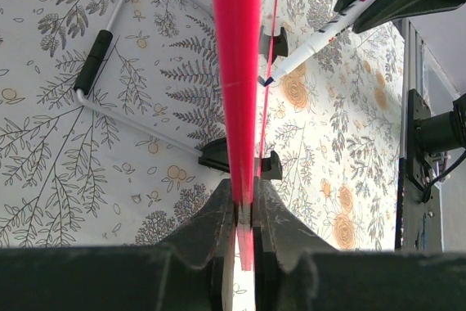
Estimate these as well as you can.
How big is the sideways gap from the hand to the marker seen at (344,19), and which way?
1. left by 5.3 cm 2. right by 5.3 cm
2. right by 5.3 cm
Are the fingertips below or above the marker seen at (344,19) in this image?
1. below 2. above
1. below
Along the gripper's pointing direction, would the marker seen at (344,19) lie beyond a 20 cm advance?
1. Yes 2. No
2. No
